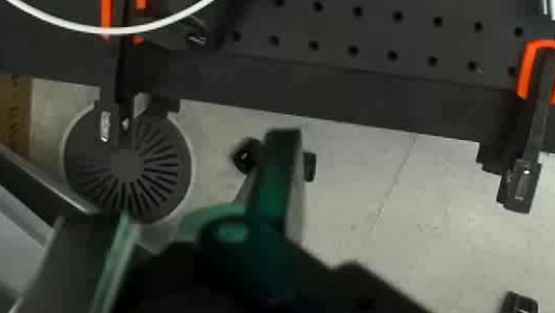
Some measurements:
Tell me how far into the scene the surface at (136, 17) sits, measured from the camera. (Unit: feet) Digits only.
1.6
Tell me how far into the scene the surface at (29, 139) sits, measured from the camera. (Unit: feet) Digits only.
4.6
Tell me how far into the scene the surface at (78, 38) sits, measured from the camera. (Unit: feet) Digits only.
1.7
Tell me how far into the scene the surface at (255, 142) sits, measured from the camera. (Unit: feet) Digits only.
4.3
